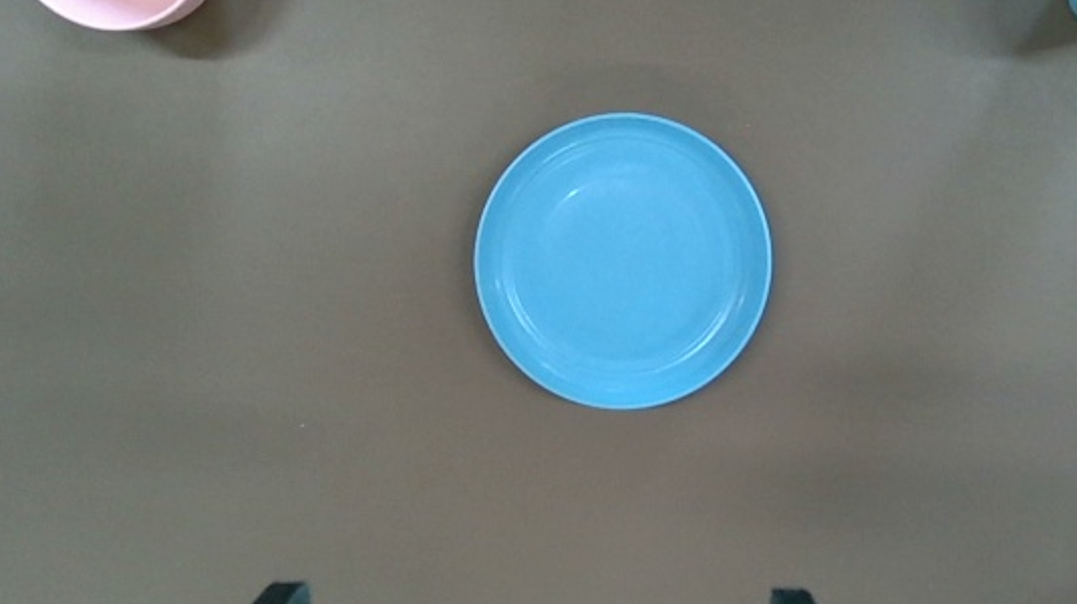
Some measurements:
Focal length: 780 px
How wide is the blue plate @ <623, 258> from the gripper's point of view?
Around 0.199 meters, I'd say.
